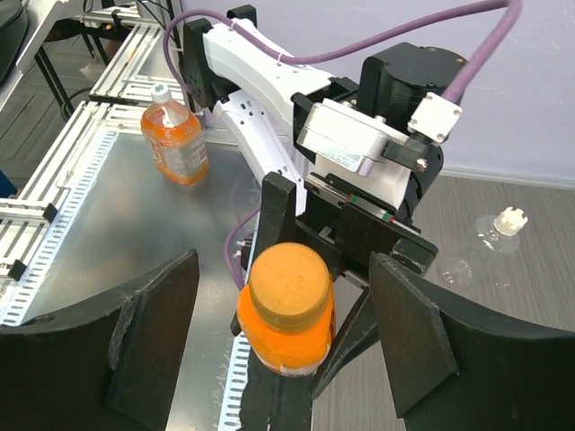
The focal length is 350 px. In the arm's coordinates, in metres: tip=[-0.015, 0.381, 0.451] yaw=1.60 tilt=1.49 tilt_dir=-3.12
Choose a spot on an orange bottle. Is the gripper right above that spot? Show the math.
Orange bottle: at (286, 310)
Going straight down, the gripper lands at: (280, 275)
Error right in the picture ≈ 0.003 m
Error up in the picture ≈ -0.016 m
Picture right, in the arm's axes = (cos(yaw), sin(yaw)) = (cos(1.60), sin(1.60)) = (-0.029, 1.000)
Picture up, in the arm's axes = (-sin(yaw), cos(yaw)) = (-1.000, -0.029)
Move = error right · picture right + error up · picture up = 0.003 · (-0.029, 1.000) + (-0.016) · (-1.000, -0.029) = (0.016, 0.003) m
Target = tip + move = (-0.015, 0.381) + (0.016, 0.003) = (0.001, 0.384) m
Length of the move = √(0.016² + 0.003²) = 0.016 m
Lined up (within 0.02 m)? 0.016 < 0.02, so yes
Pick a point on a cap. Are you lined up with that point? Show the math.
Cap: at (509, 222)
Going straight down, the gripper lands at: (280, 275)
Error right in the picture ≈ 0.316 m
Error up in the picture ≈ 0.195 m
Picture right, in the arm's axes = (cos(yaw), sin(yaw)) = (cos(1.60), sin(1.60)) = (-0.029, 1.000)
Picture up, in the arm's axes = (-sin(yaw), cos(yaw)) = (-1.000, -0.029)
Move = error right · picture right + error up · picture up = 0.316 · (-0.029, 1.000) + 0.195 · (-1.000, -0.029) = (-0.204, 0.310) m
Target = tip + move = (-0.015, 0.381) + (-0.204, 0.310) = (-0.219, 0.691) m
Length of the move = √((-0.204)² + 0.310²) = 0.371 m
Lined up (within 0.02 m)? 0.371 ≥ 0.02, so no
